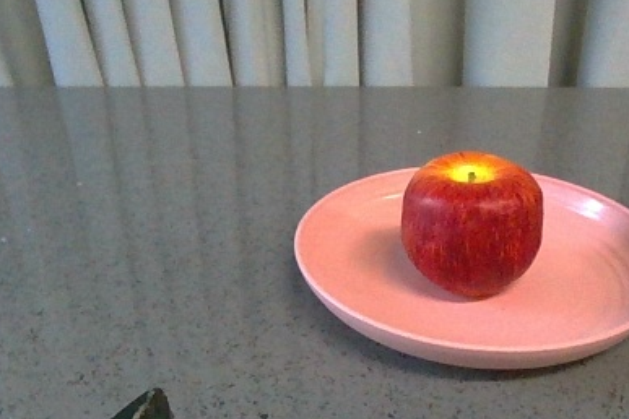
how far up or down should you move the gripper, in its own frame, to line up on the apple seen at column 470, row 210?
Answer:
down: 2.3 in
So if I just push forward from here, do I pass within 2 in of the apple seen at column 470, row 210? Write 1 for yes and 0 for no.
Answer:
0
